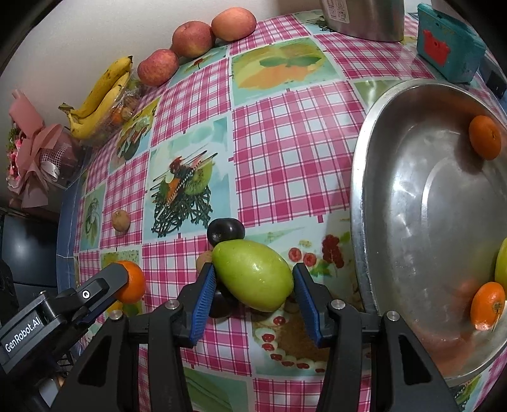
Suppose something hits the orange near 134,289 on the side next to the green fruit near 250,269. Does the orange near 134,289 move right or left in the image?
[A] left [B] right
[A]
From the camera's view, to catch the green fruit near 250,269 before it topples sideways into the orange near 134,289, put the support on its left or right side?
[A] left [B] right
[A]
